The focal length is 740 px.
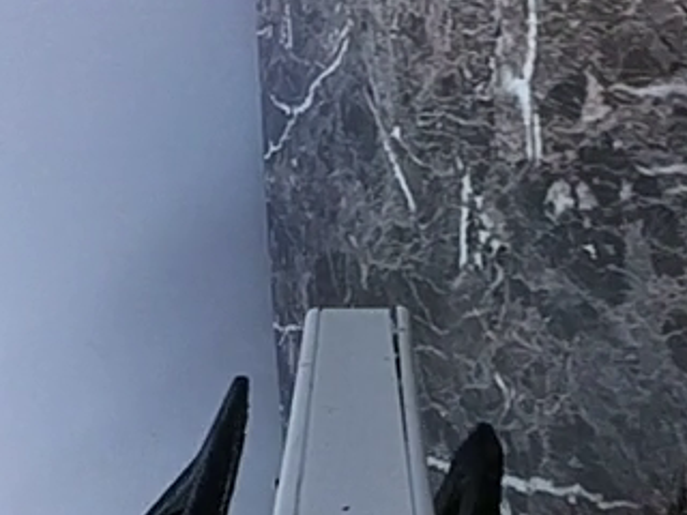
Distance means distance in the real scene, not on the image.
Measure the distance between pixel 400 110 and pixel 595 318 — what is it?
171 mm

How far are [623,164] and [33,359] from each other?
25.38 inches

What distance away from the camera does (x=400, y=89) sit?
34.9cm

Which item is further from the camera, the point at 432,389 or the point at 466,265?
the point at 432,389

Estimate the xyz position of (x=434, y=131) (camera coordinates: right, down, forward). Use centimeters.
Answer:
(4.0, -5.5, 31.6)

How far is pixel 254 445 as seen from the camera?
76.3 cm

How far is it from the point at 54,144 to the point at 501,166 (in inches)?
21.46

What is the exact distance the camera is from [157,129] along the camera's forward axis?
0.706 meters

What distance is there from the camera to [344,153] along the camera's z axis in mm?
448

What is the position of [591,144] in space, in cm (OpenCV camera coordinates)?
(7.4, -3.4, 20.9)

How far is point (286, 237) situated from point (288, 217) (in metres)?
0.023

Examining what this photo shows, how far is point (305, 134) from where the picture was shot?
0.530m

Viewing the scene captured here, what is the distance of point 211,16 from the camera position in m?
0.709

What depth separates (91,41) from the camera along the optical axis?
2.235ft

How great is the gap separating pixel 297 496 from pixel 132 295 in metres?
0.634

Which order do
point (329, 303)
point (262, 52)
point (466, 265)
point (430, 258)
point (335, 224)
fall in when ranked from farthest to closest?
point (262, 52) → point (329, 303) → point (335, 224) → point (430, 258) → point (466, 265)

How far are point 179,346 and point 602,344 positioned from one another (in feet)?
1.891

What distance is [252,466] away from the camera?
76.6 cm

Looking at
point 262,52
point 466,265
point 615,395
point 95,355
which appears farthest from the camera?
point 95,355

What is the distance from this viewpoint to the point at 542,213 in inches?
9.43

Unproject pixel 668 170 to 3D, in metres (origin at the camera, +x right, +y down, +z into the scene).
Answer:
(0.084, -0.023, 0.177)

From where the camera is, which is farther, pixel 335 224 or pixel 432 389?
pixel 335 224

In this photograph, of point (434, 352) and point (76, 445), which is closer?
point (434, 352)
